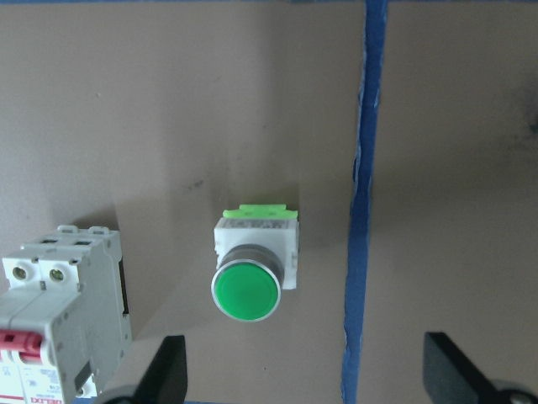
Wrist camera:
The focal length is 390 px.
Quick one: is the button under 3 inches wide? Answer yes or no. Answer: yes
Please estimate how far the white circuit breaker at pixel [59, 315] lies from the button at pixel [249, 268]. Answer: Roughly 3.4 inches in a straight line.
camera to the white circuit breaker distance pls Answer: Roughly 6.5 inches.
